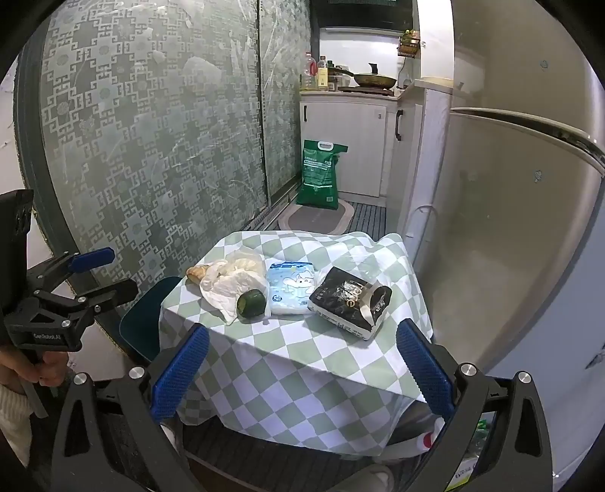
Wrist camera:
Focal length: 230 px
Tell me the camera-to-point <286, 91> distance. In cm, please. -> 113.1
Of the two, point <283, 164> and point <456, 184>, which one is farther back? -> point <283, 164>
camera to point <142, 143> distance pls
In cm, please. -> 42.4
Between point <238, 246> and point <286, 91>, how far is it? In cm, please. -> 123.7
